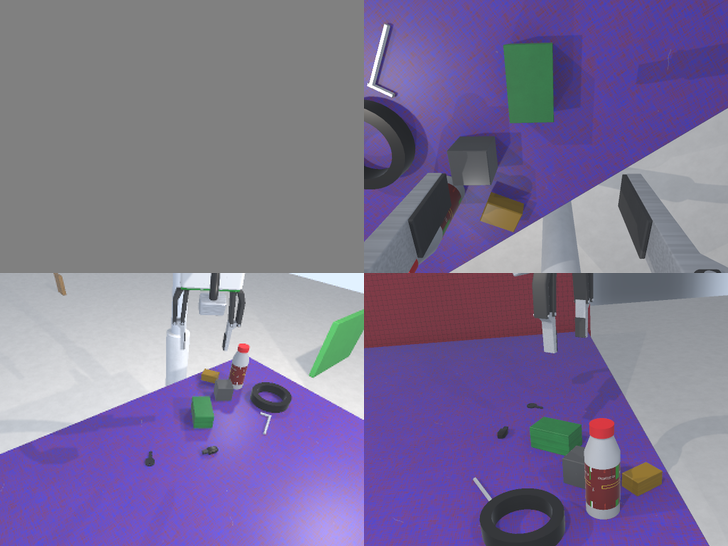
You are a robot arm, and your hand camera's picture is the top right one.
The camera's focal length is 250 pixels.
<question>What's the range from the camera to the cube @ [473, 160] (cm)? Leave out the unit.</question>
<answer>26.6</answer>
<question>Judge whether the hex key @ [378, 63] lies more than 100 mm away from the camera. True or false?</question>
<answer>true</answer>
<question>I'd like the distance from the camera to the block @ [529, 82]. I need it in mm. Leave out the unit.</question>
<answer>239</answer>
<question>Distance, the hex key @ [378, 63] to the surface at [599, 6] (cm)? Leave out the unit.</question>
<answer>23.7</answer>
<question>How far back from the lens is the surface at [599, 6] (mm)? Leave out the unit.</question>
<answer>249</answer>
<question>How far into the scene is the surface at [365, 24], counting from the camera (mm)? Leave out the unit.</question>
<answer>257</answer>
